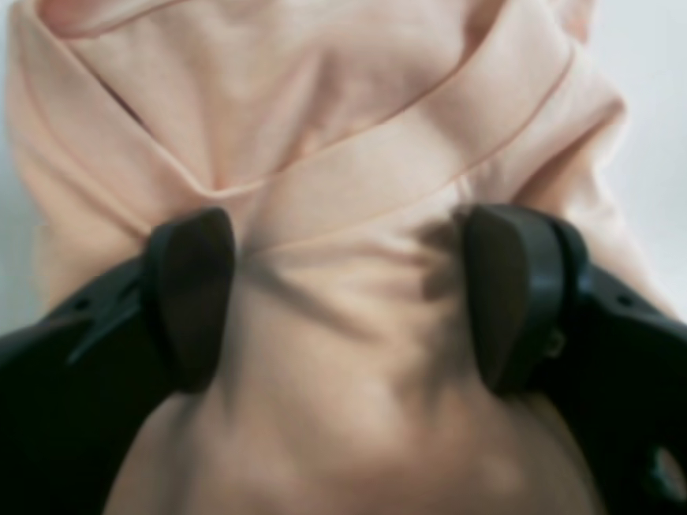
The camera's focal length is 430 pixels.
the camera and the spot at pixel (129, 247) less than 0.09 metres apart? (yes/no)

no

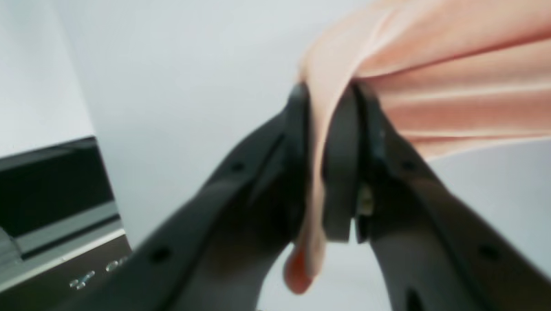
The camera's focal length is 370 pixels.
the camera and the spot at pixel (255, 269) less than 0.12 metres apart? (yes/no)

yes

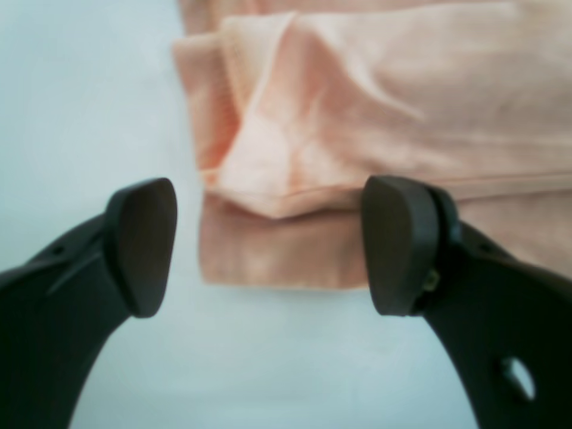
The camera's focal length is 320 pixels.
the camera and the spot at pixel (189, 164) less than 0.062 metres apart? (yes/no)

no

